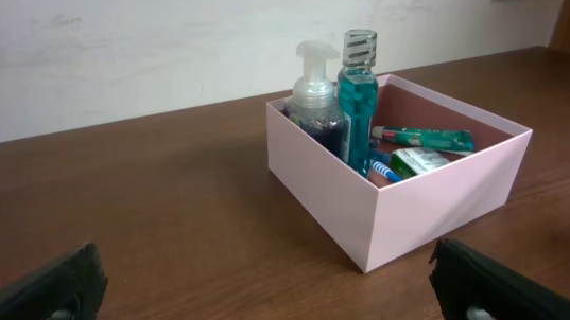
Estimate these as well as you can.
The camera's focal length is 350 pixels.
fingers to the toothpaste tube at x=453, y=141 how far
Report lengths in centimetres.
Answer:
36.7 centimetres.
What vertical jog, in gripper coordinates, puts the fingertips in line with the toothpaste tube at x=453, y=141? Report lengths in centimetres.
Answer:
Down by 10.5 centimetres.
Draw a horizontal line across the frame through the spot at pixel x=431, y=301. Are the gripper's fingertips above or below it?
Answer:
Above.
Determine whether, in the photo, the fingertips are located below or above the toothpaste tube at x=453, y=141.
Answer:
Below.
